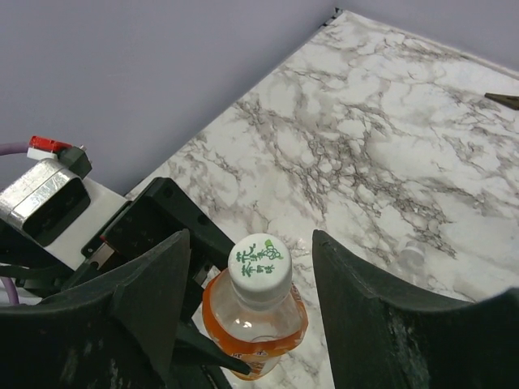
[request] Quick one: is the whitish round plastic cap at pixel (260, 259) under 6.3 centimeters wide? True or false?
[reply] True
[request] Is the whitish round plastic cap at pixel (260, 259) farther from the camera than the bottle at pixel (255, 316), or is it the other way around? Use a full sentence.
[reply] When the whitish round plastic cap at pixel (260, 259) and the bottle at pixel (255, 316) are compared by camera distance, the farther is the bottle.
